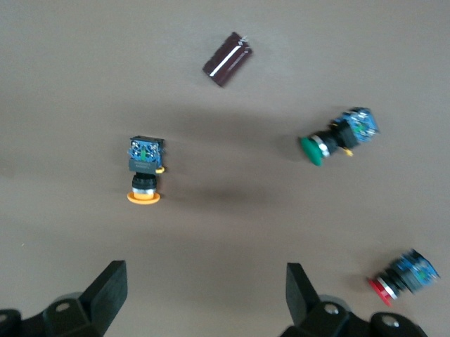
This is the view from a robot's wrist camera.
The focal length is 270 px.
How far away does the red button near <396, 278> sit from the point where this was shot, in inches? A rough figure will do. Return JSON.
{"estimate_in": 14}
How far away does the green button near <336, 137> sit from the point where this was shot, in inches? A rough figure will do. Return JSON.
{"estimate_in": 12}
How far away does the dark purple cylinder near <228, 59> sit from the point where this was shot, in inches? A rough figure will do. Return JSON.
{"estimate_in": 11}
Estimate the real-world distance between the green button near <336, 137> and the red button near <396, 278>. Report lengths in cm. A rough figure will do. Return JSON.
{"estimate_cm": 22}
